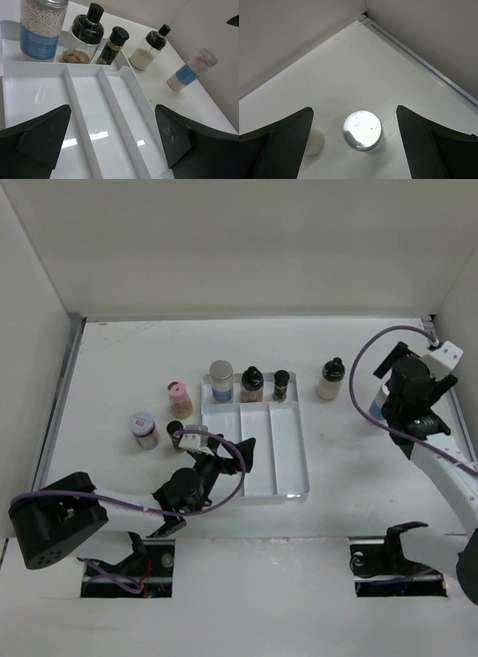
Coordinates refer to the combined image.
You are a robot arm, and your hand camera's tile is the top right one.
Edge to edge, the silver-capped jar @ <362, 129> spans 5.9 cm.
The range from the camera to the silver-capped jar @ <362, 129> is 21.1 cm.
